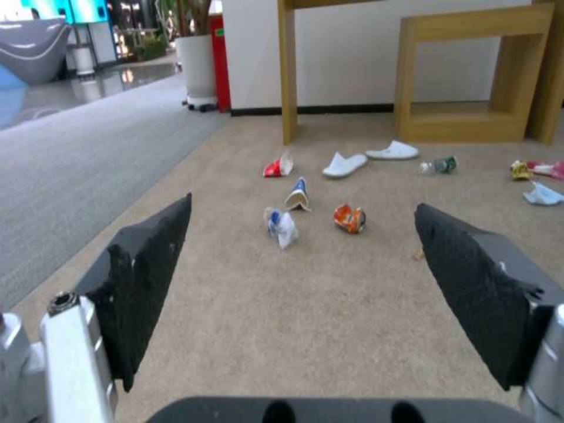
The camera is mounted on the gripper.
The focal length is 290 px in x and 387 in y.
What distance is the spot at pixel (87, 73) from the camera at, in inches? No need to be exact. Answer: 235 in
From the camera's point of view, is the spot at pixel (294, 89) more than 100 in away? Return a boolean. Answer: False
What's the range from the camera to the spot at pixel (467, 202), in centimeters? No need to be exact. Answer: 101 cm
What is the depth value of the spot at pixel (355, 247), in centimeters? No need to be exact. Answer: 86 cm
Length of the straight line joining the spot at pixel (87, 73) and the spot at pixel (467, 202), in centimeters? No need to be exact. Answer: 731 cm
